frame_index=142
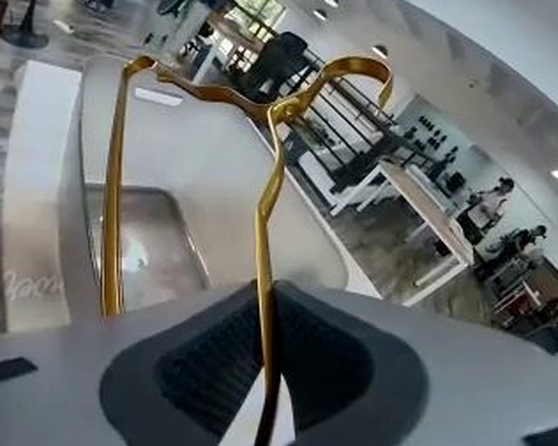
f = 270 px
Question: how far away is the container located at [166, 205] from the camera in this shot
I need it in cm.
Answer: 48

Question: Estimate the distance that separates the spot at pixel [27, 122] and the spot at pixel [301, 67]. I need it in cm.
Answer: 273

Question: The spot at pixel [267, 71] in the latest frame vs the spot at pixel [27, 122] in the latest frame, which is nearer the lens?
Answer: spot at pixel [27, 122] in the latest frame

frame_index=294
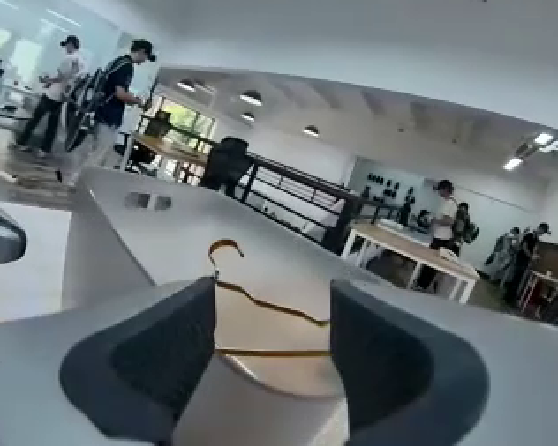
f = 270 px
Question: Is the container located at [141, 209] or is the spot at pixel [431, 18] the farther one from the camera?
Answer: spot at pixel [431, 18]

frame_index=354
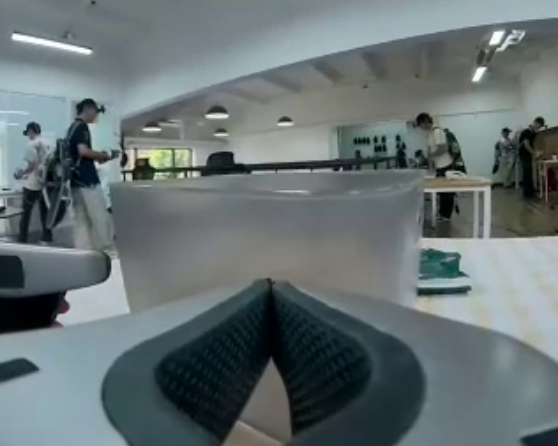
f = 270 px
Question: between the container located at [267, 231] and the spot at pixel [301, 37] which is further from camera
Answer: spot at pixel [301, 37]

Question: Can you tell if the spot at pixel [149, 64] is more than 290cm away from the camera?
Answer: Yes

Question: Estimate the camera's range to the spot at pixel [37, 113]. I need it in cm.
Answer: 390

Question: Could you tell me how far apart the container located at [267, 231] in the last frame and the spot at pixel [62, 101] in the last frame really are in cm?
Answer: 656

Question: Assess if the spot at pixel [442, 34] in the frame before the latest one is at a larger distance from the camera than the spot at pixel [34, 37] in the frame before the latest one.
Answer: No

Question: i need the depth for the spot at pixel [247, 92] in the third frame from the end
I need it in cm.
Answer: 259

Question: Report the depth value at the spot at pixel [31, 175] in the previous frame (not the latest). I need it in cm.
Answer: 247

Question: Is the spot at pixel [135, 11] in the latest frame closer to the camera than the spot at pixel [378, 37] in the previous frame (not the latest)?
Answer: No

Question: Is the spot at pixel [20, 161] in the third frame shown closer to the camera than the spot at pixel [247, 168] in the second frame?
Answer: No

